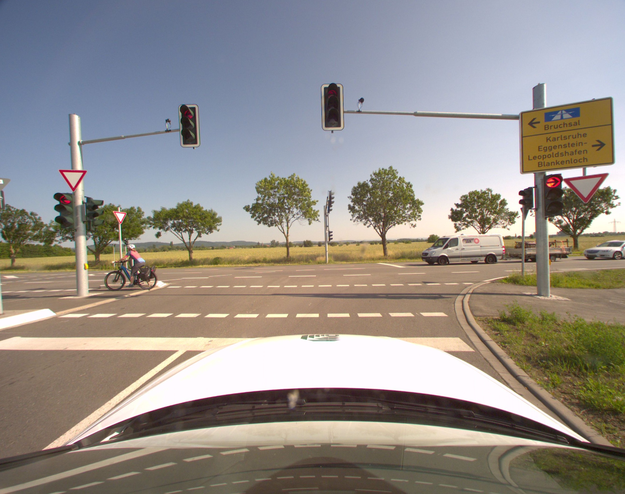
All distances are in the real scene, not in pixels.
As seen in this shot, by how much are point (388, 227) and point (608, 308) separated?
28.0 metres

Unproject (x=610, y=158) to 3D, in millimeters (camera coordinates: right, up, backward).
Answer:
(7913, 2301, -6291)

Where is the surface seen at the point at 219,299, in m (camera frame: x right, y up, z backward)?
(-2.89, -1.59, -6.94)

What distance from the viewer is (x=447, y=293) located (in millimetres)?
7151

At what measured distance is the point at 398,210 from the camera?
101ft

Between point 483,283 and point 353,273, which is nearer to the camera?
point 483,283

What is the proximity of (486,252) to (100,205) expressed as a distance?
2275cm

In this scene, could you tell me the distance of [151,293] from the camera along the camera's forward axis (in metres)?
8.32

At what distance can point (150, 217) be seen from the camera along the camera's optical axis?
32.0m

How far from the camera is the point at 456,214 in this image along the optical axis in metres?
34.6

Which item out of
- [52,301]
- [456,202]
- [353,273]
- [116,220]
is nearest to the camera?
[52,301]

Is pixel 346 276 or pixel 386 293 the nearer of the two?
pixel 386 293

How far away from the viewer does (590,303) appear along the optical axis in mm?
6027

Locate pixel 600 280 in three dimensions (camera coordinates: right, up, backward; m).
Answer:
(11.50, -1.39, -9.48)

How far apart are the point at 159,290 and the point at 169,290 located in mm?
484

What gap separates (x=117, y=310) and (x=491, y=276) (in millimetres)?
13836

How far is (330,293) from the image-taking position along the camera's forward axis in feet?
24.7

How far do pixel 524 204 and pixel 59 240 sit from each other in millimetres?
54422

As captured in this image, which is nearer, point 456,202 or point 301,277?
point 301,277

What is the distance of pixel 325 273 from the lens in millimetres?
13878

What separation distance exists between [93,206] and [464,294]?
12.4 m

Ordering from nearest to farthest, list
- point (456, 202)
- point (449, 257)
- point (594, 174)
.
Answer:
point (594, 174), point (449, 257), point (456, 202)

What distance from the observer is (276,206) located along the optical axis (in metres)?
32.1
